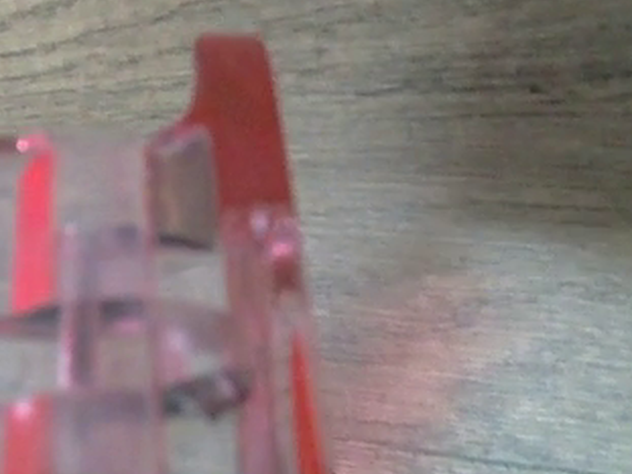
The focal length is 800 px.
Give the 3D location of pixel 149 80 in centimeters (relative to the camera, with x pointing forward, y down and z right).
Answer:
(14.0, -2.8, -3.0)

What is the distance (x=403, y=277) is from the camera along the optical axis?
135mm

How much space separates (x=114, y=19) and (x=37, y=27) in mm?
18

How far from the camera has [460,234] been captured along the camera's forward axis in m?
0.129

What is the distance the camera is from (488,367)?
135 mm

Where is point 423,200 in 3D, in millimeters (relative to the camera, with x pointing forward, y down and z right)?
(129, -6, 17)

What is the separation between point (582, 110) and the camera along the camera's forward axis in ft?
0.382

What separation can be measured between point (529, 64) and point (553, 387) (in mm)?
51

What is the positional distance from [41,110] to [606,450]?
0.118 m

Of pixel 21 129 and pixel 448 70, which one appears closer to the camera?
pixel 448 70

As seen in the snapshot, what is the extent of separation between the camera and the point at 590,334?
127mm

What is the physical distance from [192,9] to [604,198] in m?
0.072

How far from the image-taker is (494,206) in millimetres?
125

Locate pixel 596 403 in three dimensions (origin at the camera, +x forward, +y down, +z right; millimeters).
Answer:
(130, 26, 44)

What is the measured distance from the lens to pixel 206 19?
132 millimetres

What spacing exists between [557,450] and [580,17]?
6.9 cm

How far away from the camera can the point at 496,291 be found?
0.130 meters

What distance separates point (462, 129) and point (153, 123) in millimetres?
56

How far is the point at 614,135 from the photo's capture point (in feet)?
0.380

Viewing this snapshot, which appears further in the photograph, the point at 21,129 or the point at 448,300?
the point at 21,129
